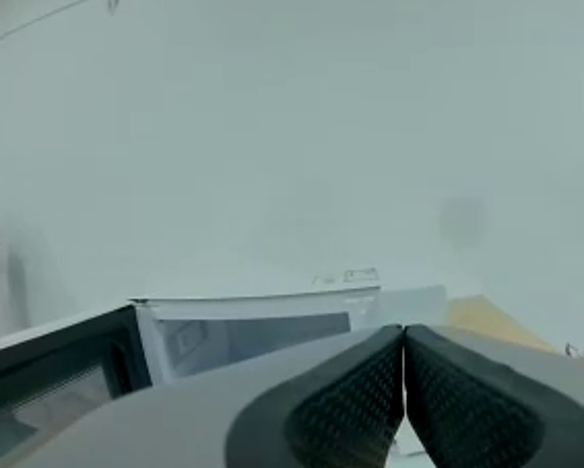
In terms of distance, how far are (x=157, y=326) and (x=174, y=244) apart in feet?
2.425

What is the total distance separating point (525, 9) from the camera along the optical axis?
0.795m

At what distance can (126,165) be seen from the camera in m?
1.181

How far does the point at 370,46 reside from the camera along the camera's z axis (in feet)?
3.127

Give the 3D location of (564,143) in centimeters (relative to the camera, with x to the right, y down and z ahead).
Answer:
(98.9, -31.1, 82.1)

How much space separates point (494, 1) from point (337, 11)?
64.6 cm

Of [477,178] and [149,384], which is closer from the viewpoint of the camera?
[149,384]

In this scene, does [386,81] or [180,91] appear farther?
[180,91]

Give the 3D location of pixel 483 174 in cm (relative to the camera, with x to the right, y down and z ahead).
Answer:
(64.4, -19.1, 90.6)

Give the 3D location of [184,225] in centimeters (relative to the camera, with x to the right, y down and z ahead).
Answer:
(-37.9, -2.3, 114.4)

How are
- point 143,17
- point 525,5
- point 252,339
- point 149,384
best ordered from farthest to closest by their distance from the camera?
point 143,17
point 525,5
point 252,339
point 149,384

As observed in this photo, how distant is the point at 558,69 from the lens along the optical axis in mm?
792

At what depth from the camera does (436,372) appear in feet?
0.288

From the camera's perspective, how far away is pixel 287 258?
3.524 ft

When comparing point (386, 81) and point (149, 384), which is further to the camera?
point (386, 81)

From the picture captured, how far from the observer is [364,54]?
3.151 ft

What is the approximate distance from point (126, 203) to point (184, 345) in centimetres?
80.4

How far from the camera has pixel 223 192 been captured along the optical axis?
110.4cm

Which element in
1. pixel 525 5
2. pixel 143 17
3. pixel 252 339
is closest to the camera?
pixel 252 339

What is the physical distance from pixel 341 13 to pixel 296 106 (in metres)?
0.402

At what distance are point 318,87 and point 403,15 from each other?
43.3 cm

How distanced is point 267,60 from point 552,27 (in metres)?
1.170

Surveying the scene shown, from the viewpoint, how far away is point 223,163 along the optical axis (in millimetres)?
1096
